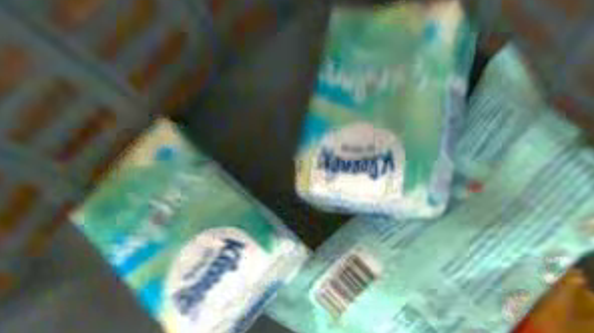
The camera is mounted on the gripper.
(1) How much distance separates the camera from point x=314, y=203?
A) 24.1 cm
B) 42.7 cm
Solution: A) 24.1 cm
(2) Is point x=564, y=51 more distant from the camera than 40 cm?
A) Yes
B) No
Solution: B) No
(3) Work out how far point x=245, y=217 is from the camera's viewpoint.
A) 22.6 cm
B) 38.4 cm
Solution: A) 22.6 cm
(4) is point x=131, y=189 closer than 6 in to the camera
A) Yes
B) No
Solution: B) No
